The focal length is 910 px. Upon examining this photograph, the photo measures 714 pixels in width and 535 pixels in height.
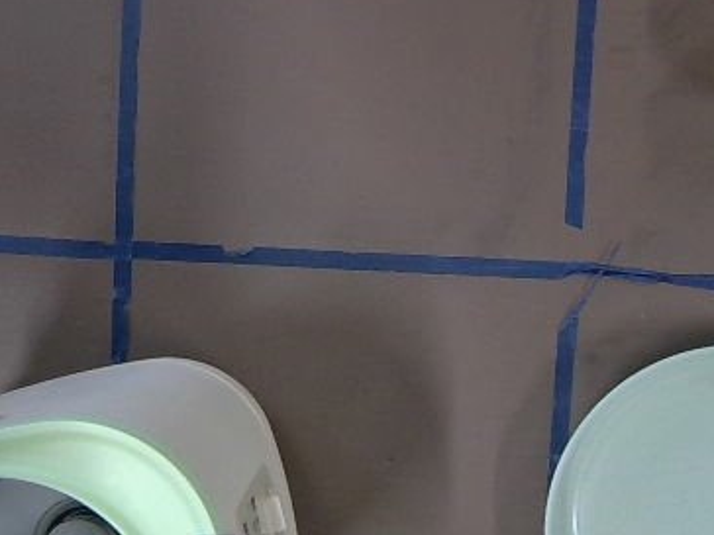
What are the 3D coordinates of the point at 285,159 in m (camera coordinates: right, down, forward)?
(-0.039, -0.060, 0.508)

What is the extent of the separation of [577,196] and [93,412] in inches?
10.60

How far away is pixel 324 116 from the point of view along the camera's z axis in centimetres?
50.3

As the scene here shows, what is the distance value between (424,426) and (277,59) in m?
0.220

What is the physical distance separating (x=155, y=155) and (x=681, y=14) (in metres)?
0.298

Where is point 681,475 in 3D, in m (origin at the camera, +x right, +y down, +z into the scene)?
(0.179, 0.115, 0.495)

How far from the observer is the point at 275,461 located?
0.487m

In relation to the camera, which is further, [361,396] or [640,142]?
[361,396]

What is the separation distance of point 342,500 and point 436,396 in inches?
3.17

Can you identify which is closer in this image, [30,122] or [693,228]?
[693,228]

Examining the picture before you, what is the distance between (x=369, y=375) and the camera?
517 millimetres

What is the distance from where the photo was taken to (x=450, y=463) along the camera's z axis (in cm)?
51.8

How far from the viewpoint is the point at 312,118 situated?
0.504 metres

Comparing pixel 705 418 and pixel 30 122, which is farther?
pixel 30 122

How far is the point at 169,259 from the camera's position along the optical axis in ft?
1.715

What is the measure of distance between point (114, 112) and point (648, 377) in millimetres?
326

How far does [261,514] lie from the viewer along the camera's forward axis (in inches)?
16.97

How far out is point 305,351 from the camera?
52.0cm

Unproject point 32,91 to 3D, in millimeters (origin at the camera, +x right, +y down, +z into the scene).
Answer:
(-179, -98, 519)

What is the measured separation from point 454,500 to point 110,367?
0.201 m

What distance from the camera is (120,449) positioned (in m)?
0.363
